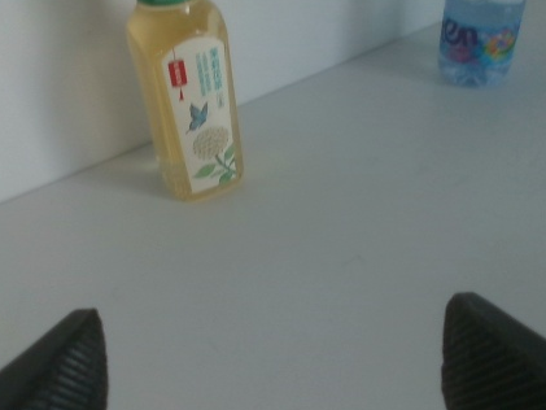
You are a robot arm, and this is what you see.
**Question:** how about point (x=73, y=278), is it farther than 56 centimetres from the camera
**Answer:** no

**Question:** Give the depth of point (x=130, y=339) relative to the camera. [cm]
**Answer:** approximately 36.8 centimetres

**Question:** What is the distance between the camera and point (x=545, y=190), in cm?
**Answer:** approximately 44.5 centimetres

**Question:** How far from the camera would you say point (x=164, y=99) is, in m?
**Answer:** approximately 0.397 metres

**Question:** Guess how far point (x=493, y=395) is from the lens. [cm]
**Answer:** approximately 9.8 centimetres

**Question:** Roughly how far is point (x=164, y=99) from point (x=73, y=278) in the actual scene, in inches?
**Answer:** approximately 5.5 inches

